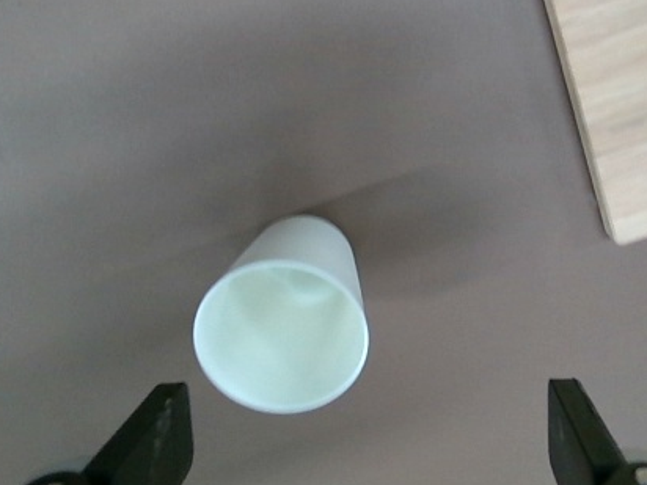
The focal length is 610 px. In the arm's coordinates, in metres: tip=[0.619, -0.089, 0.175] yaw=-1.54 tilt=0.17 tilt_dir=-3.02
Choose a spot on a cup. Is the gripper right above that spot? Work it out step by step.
Cup: pixel (281, 338)
Spot straight below the gripper: (380, 187)
Offset right in the image: about -0.053 m
Offset up in the image: about -0.069 m
Image right, in the arm's axes = (cos(yaw), sin(yaw)) = (cos(-1.54), sin(-1.54)) = (0.031, -1.000)
Image up, in the arm's axes = (-sin(yaw), cos(yaw)) = (1.000, 0.031)
Move = offset right * image right + offset up * image up = -0.053 * (0.031, -1.000) + (-0.069) * (1.000, 0.031) = (-0.071, 0.051) m
New position = tip + move = (0.619, -0.089) + (-0.071, 0.051) = (0.548, -0.038) m
Length of the move = sqrt((-0.071)^2 + 0.051^2) = 0.087 m
Lined up (within 0.02 m)? 0.087 >= 0.02, so no
